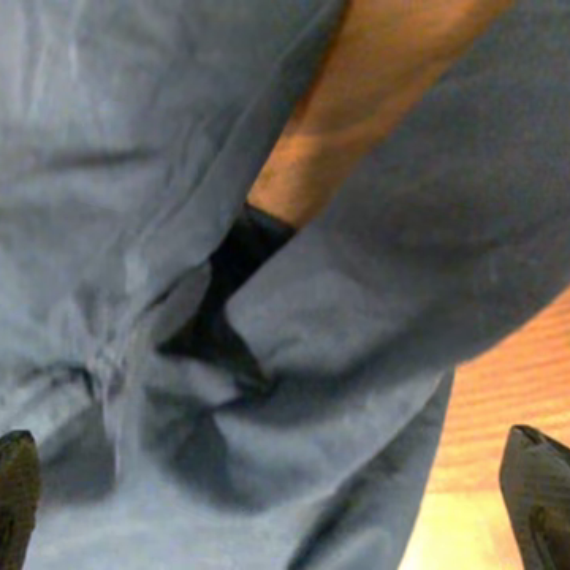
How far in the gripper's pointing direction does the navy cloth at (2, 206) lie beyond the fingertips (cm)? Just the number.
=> 17.8
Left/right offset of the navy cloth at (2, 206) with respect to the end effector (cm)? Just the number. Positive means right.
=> -13.5
